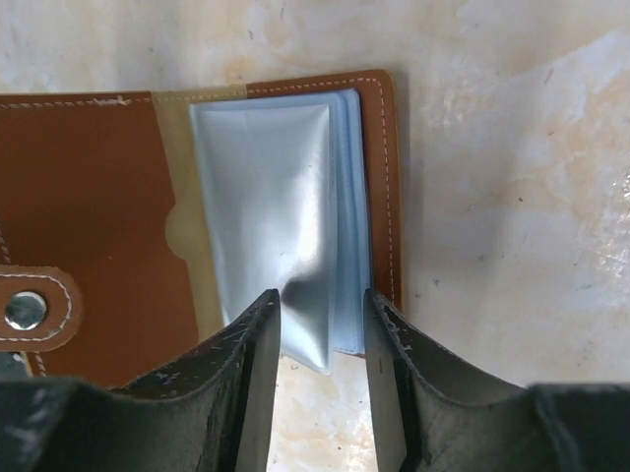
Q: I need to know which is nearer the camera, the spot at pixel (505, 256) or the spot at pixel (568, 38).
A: The spot at pixel (568, 38).
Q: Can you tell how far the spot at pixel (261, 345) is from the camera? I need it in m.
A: 0.100 metres.
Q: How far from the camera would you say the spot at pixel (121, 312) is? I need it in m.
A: 0.156 metres.
